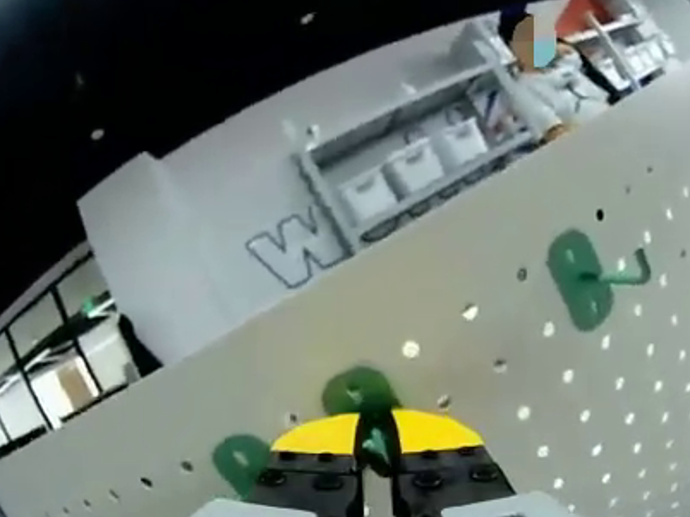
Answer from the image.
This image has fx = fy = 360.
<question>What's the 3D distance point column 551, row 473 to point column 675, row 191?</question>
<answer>around 16.1 cm</answer>
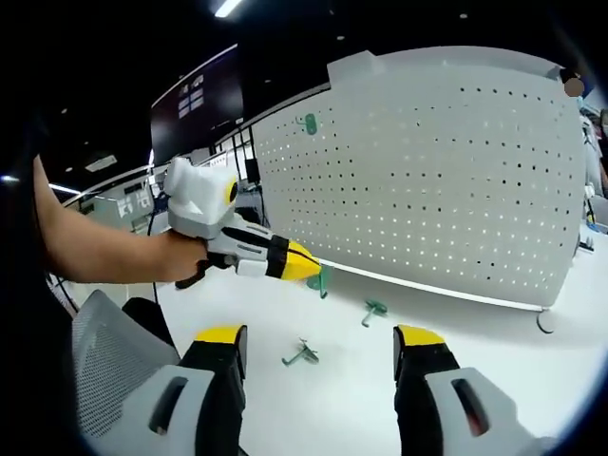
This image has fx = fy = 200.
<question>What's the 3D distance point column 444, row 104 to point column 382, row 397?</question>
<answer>around 38.2 cm</answer>
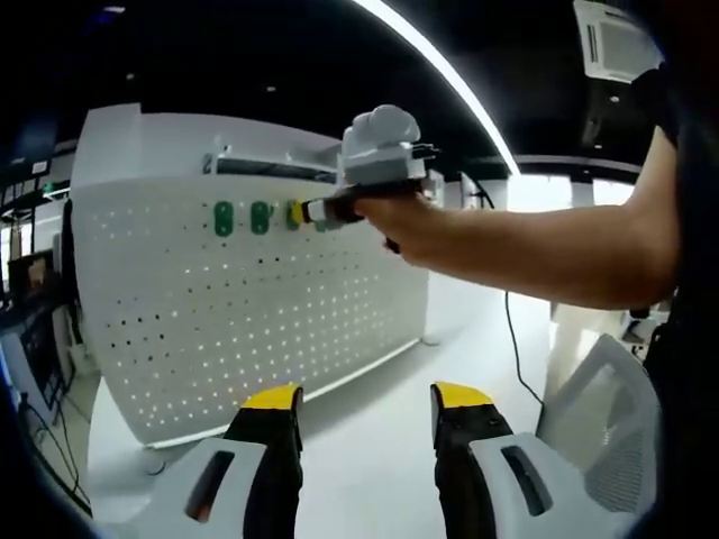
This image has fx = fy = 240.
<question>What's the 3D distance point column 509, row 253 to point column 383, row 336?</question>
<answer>around 39.5 cm</answer>
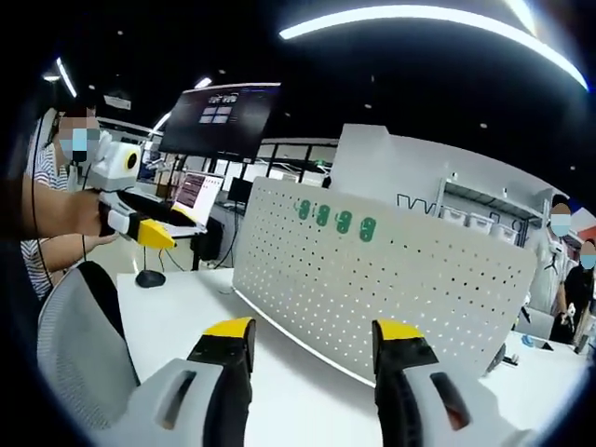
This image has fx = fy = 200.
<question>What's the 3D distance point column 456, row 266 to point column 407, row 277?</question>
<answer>around 9.2 cm</answer>
